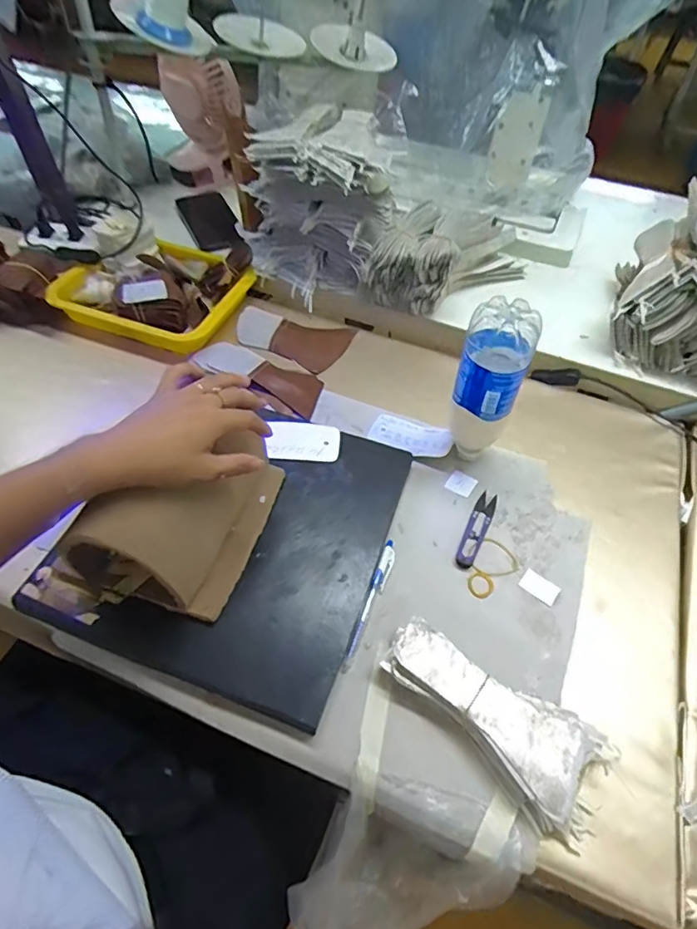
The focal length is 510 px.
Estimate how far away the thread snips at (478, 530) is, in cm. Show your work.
Opposite edges: (494, 495), (464, 570)
True size across the line of sight ≈ 8.8 cm
Size in the image = √((494 − 464)² + (570 − 495)²) = 81 px
Distance = focal length × true size / size in the image = 510 × 8.8 / 81 = 55.4 cm
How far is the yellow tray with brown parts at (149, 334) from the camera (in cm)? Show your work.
Opposite edges: (69, 268), (232, 318)
True size across the line of sight ≈ 25.0 cm
Size in the image = √((232 − 69)² + (318 − 268)²) = 170 px
Distance = focal length × true size / size in the image = 510 × 25.0 / 170 = 75.0 cm
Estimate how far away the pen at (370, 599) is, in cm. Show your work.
Opposite edges: (393, 542), (344, 670)
True size across the line of sight ≈ 13.4 cm
Size in the image = √((393 − 344)² + (670 − 542)²) = 137 px
Distance = focal length × true size / size in the image = 510 × 13.4 / 137 = 49.9 cm
